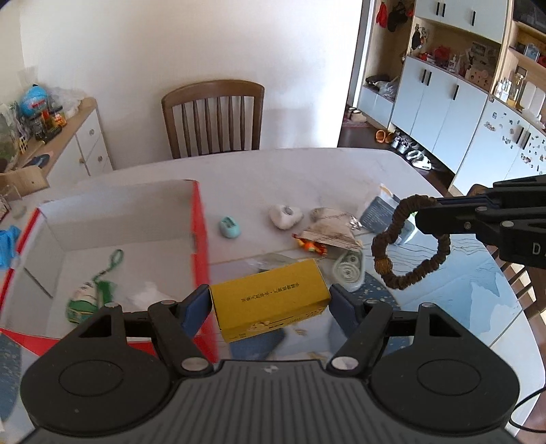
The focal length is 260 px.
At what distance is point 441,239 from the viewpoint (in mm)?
147

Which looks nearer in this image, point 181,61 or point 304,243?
point 304,243

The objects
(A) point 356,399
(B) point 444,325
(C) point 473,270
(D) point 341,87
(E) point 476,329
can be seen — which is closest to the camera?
(A) point 356,399

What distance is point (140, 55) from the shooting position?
2.612 ft

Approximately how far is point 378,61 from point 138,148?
2.843 metres

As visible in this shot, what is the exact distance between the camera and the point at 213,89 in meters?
0.964

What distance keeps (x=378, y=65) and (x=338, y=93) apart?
1.972m

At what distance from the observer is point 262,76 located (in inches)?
41.70

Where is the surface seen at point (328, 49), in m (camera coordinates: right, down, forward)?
(0.289, -0.882, 1.023)

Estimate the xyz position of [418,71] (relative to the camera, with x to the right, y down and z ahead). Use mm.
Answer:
(1393, -1461, 1764)

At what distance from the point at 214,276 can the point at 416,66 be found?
2.572 metres

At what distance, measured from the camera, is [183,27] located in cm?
77.4

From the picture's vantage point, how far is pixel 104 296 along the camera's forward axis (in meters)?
0.291

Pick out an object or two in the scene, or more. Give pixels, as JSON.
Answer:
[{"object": "red box", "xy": [201, 235]}]

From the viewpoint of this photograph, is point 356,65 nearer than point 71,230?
No

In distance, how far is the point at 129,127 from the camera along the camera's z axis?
101.1 cm

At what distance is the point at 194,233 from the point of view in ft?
0.872

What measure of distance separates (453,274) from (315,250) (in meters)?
0.267
